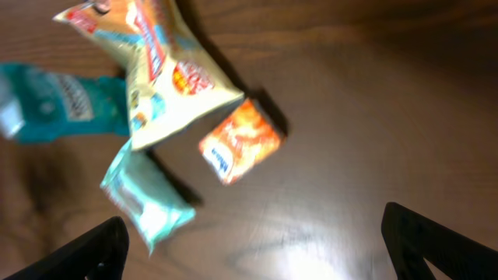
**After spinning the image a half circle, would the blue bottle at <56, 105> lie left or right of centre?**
right

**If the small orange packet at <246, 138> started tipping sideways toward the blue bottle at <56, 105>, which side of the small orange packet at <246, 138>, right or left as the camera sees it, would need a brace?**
left

